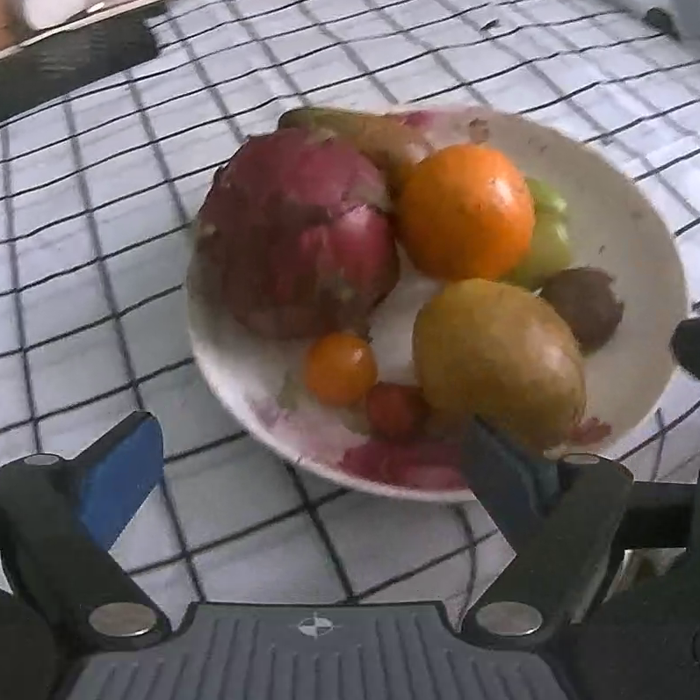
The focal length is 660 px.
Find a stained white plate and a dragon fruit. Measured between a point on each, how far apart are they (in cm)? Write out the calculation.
Stained white plate: pixel (627, 201), depth ≈ 26.5 cm
Dragon fruit: pixel (298, 236), depth ≈ 21.2 cm
Offset across the image ≈ 14.5 cm
Depth offset = 26.5 − 21.2 = 5.3 cm
Straight-line distance = √(offset across the image² + depth offset²) = √(14.5² + 5.3²) = 15.4 cm
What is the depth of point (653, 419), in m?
0.23
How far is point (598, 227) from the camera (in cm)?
27.5
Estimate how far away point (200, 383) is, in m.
0.26
